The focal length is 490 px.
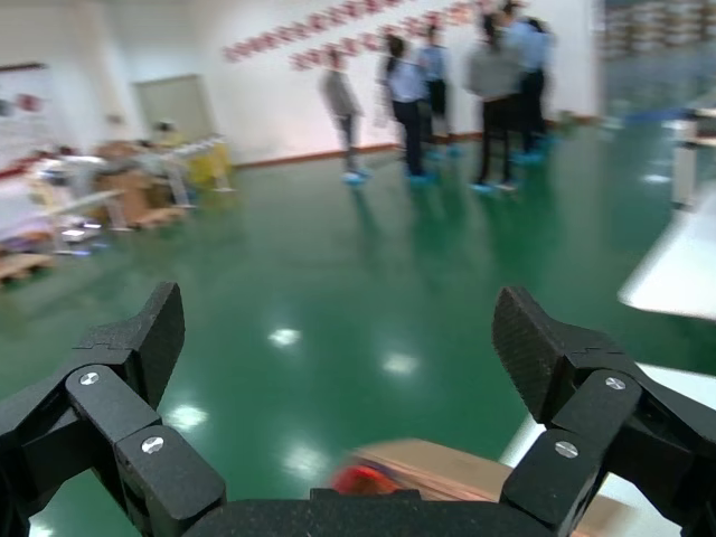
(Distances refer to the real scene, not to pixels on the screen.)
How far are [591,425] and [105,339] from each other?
0.11m

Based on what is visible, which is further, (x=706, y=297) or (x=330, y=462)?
(x=330, y=462)

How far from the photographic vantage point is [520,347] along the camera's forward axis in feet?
0.47

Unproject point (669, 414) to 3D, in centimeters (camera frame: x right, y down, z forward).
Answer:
(6.3, 3.0, 10.5)

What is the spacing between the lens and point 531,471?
8.2cm

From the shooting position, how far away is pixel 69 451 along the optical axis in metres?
0.10

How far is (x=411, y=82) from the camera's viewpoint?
469.0 centimetres

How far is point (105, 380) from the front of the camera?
99 mm

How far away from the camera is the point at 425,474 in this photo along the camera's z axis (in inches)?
20.56

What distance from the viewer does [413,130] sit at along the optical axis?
16.162 feet

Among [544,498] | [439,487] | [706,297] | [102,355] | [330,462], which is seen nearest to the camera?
[544,498]

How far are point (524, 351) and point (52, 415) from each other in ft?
0.39

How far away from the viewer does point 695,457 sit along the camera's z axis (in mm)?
99

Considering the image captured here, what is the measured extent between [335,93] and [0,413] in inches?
231.99

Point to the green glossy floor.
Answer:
(319,269)

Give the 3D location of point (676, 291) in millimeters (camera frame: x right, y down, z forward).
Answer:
(788, 58, 1282)

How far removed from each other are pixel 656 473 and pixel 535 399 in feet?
0.11

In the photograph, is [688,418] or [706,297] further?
[706,297]
